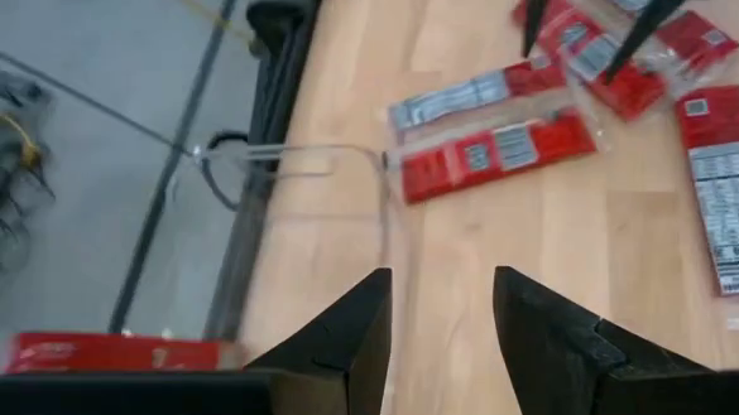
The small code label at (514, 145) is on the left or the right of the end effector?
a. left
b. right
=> b.
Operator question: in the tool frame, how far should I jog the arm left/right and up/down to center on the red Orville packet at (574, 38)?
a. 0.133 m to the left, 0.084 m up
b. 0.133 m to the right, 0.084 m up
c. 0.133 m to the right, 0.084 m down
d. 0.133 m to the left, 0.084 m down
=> b.
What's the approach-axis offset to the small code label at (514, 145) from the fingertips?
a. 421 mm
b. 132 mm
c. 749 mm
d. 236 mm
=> d.
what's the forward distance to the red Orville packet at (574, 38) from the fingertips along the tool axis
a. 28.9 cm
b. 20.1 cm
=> a.
